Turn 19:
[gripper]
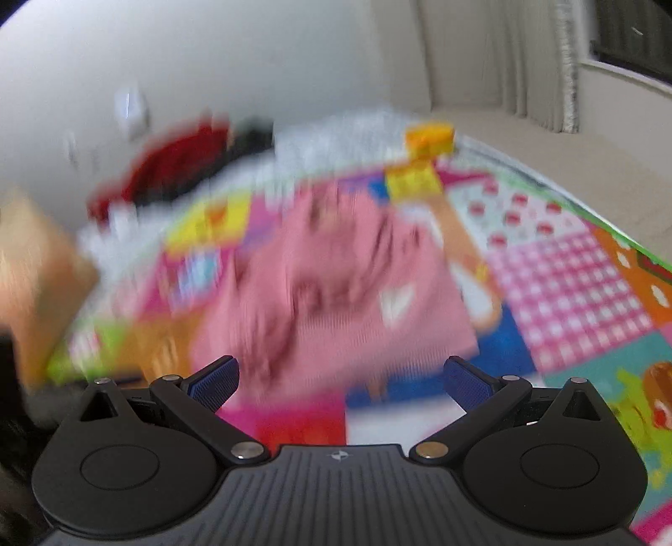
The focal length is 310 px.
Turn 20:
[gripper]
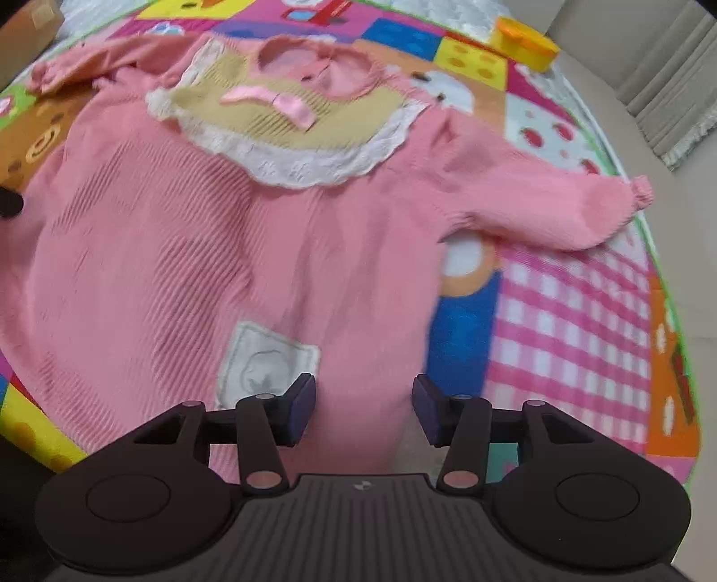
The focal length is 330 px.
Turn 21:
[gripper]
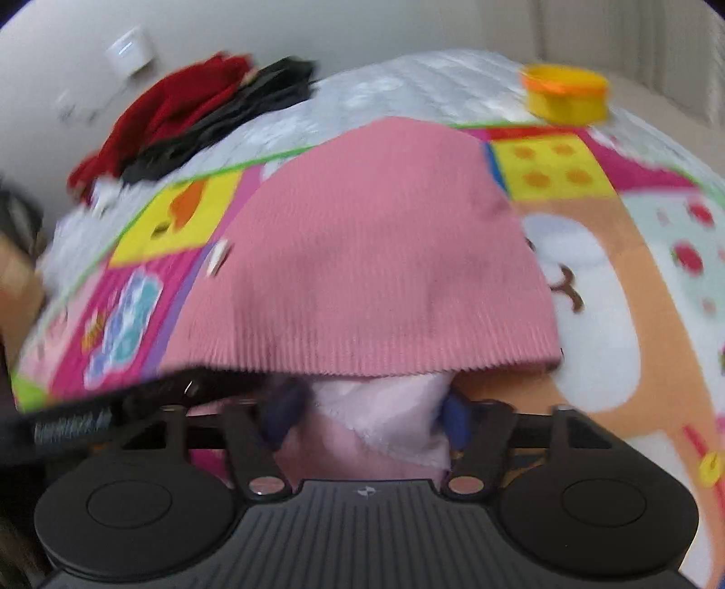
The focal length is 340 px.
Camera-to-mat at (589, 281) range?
7.0 in

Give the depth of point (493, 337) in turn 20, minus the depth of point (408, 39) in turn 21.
-24.9 in

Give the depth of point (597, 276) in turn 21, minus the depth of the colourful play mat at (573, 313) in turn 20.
-1.7 in

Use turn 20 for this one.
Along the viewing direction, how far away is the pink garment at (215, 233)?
6.5 in

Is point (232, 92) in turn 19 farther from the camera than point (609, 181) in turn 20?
yes

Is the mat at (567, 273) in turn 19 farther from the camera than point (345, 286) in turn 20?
yes

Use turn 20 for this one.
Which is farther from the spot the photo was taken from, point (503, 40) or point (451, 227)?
point (503, 40)

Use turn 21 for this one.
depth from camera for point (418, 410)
4.2 in

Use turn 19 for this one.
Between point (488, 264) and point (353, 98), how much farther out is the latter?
37.2 in

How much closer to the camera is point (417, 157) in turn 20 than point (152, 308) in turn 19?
11.9 in

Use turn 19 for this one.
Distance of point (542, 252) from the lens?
15.1 in

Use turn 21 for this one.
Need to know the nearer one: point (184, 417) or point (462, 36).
point (184, 417)

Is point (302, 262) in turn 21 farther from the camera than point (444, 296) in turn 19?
no

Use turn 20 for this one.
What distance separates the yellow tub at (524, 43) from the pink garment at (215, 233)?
21.5 in

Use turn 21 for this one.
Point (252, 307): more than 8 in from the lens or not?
no

